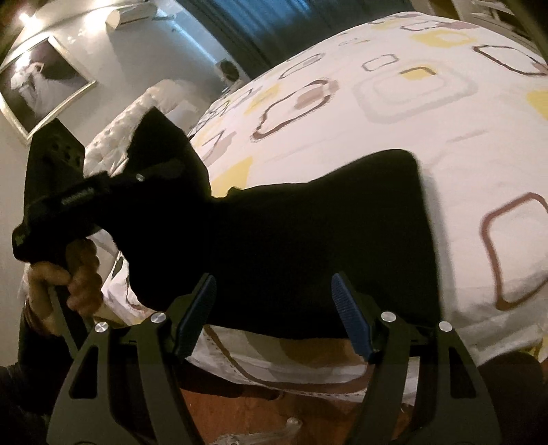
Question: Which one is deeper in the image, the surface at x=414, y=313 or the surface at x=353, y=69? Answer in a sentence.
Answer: The surface at x=353, y=69 is the farther one.

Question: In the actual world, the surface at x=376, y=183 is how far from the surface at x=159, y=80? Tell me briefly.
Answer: Straight line: 2.372 metres.

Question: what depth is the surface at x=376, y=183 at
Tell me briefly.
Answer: Looks like 0.188 metres.

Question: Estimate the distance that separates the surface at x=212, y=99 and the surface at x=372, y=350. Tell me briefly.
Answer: Best guess: 2.204 metres.

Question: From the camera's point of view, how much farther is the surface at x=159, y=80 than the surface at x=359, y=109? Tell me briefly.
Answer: Around 1.257 metres deeper.

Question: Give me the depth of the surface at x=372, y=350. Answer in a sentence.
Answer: It's 0.058 metres away.

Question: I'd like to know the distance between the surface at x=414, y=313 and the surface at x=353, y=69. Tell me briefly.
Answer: About 0.617 metres apart.

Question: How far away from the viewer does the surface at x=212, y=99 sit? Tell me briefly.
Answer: 1.765 metres from the camera.

